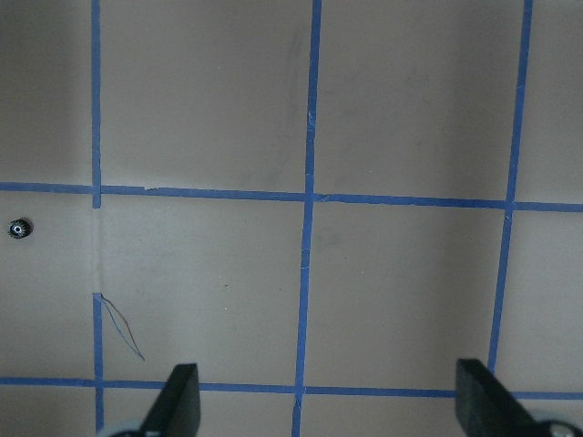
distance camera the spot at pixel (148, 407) 52.8 centimeters
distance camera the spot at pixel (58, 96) 47.5 centimeters
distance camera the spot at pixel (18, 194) 49.0 centimeters
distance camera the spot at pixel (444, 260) 51.1 centimeters
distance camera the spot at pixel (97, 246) 50.0 centimeters
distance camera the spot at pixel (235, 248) 50.4 centimeters
